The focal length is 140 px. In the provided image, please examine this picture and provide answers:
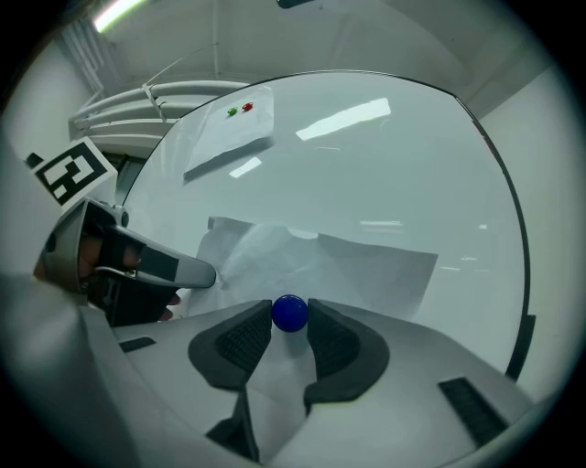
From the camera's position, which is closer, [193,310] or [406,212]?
[406,212]

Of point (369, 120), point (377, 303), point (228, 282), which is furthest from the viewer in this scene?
point (369, 120)

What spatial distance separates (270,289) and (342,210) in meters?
0.105

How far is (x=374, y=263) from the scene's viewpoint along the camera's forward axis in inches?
4.40

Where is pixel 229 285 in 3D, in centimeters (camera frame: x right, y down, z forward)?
(-6.7, 5.7, 13.4)

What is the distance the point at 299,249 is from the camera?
0.130 metres

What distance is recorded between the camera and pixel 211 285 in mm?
129

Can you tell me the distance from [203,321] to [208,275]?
0.226ft

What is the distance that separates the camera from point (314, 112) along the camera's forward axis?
7.88 inches

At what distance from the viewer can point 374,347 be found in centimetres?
4.4

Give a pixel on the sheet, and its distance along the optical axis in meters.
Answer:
(358, 266), 0.115 meters

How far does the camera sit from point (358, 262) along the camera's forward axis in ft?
0.379

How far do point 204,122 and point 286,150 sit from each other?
0.375 meters

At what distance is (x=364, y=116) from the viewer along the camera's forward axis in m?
0.173

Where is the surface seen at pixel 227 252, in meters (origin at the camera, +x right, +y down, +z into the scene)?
(-0.072, 0.023, 0.144)

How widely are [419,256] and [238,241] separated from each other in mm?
185

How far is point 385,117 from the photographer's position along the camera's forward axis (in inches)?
6.46

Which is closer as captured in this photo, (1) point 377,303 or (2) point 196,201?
(1) point 377,303

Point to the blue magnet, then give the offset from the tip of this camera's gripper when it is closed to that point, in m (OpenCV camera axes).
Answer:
[289, 313], offset (0.005, 0.012, -0.005)
